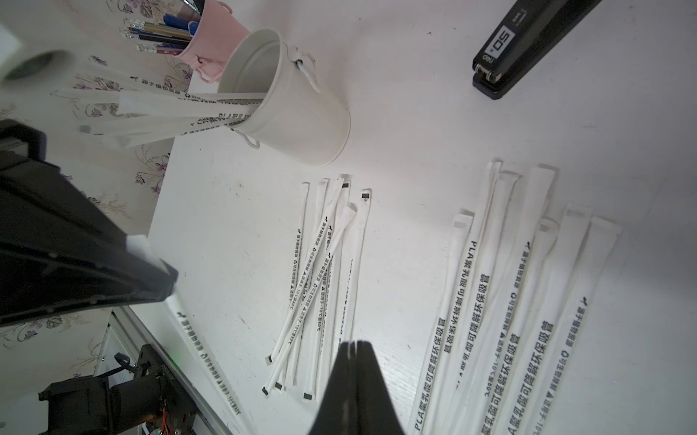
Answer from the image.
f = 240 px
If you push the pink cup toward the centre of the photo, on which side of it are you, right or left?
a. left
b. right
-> a.
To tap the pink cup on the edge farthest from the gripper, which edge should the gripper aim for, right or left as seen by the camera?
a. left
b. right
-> a.
